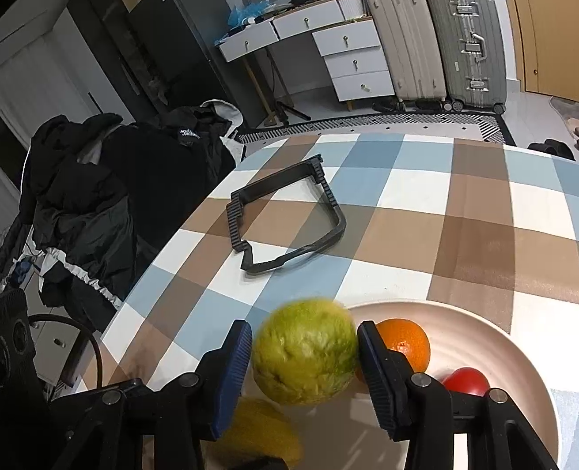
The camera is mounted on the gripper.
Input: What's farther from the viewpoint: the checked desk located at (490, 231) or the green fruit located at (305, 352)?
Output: checked desk
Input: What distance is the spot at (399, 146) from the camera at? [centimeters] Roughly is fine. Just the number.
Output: 30
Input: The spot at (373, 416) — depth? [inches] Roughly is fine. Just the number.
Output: 5
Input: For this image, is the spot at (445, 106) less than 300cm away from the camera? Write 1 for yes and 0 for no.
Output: 1
